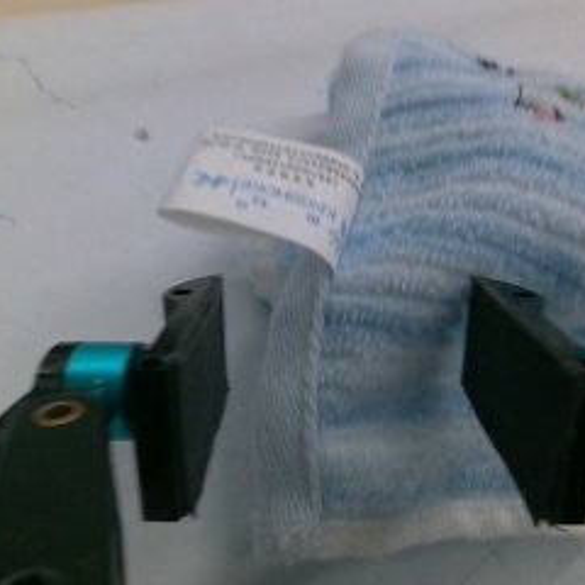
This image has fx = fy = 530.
- Moving the towel @ column 530, row 191 the least distance sideways to touch a side border, which border, right or left, would it touch?
- right
- Pulling the towel @ column 530, row 191 to centre it in the picture: is the leading edge its right or left side?
- left
